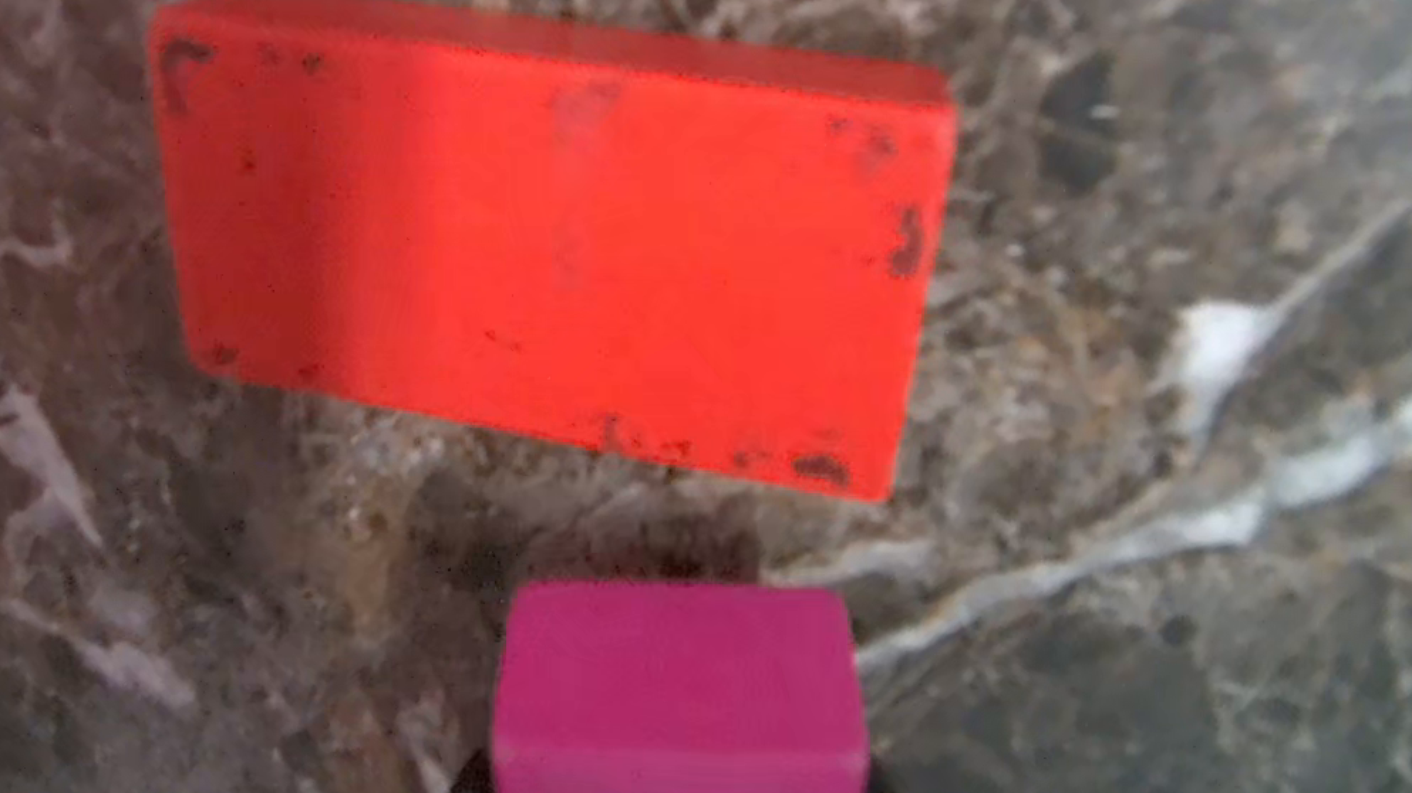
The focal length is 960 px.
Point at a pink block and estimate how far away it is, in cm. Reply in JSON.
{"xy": [683, 721], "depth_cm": 7.6}
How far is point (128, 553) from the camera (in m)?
0.116
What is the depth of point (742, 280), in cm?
7.1
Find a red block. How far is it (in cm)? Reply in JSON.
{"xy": [579, 235], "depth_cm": 7.3}
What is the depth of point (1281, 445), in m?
0.081
